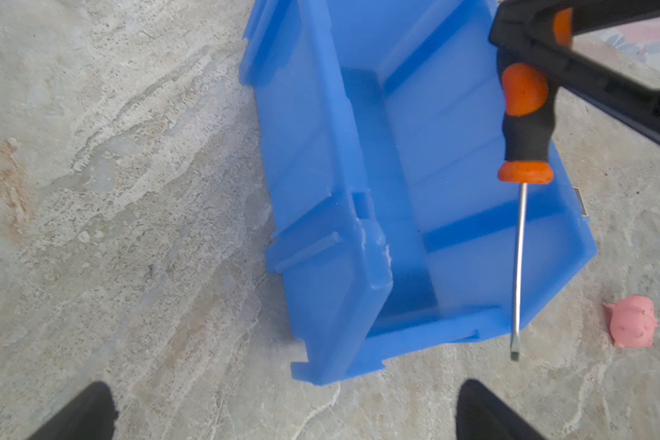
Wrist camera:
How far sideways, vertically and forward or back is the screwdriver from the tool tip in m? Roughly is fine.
0.11 right, 0.04 up, 0.09 forward

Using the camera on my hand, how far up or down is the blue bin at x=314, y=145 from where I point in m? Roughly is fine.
0.03 up

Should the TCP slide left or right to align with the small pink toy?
right

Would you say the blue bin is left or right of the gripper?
right

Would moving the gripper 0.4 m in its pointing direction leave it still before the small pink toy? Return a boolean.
false

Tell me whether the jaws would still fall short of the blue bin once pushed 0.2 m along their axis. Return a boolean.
false

